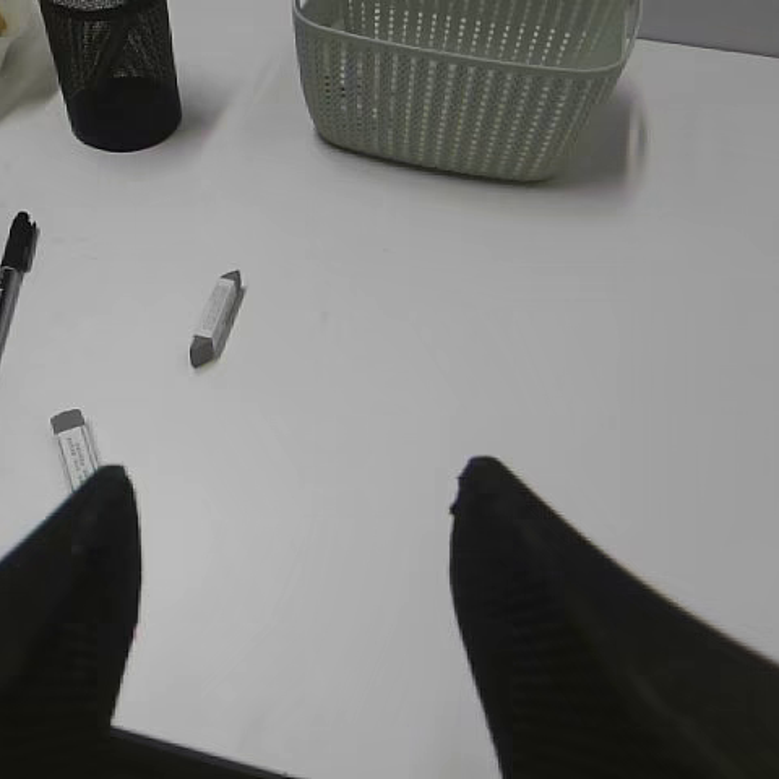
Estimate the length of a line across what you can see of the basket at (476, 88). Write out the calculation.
Real size ~ 18.0 cm
Edges: (304, 90), (611, 90)
Size in the image = 611 - 304 = 307 px
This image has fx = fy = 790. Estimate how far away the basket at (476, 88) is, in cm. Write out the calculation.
Depth = focal length * real size / size in the image = 790 * 18.0 / 307 = 46.3 cm
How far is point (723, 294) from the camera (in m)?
0.45
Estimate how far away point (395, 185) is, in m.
0.50
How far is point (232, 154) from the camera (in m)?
0.52
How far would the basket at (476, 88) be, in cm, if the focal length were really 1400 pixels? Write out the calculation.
Depth = focal length * real size / size in the image = 1400 * 18.0 / 307 = 82.1 cm
